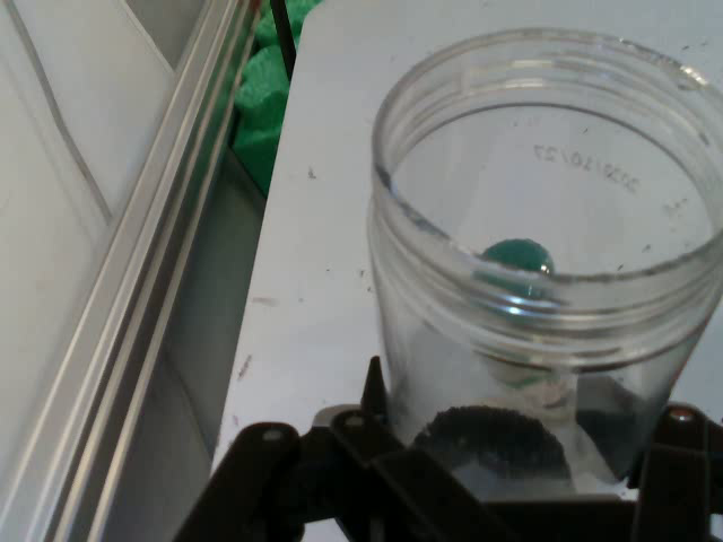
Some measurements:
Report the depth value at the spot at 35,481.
0.482 metres
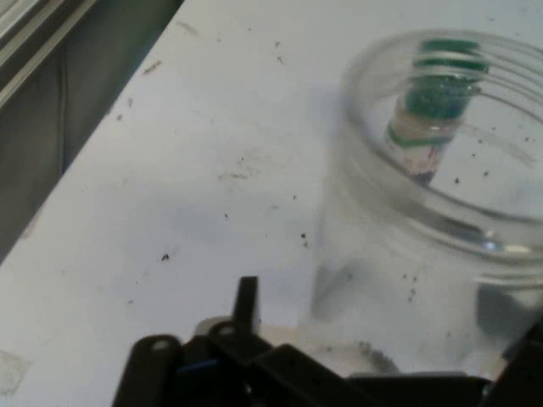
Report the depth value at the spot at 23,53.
0.455 metres
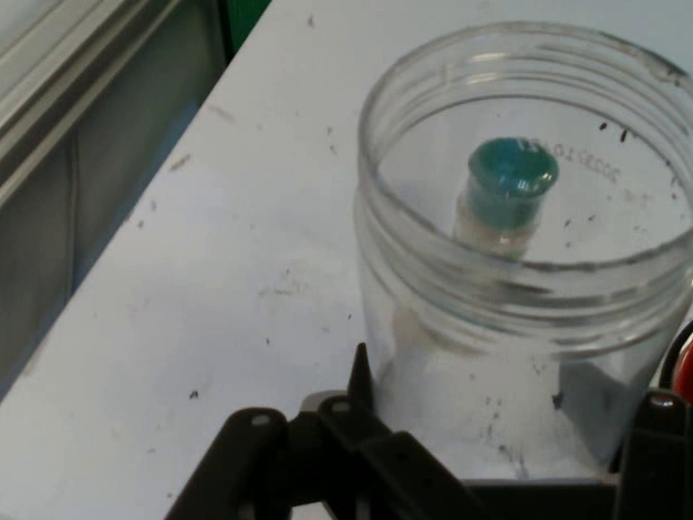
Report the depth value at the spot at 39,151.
0.511 metres
